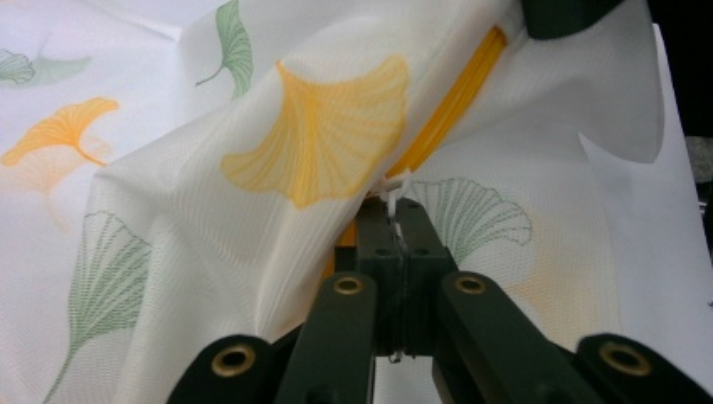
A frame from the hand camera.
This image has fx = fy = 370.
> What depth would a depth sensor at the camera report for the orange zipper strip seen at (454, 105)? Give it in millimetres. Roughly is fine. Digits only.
90
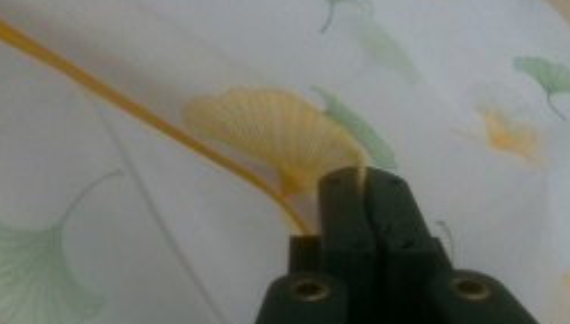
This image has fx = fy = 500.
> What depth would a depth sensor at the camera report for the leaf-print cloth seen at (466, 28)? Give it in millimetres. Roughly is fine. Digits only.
312
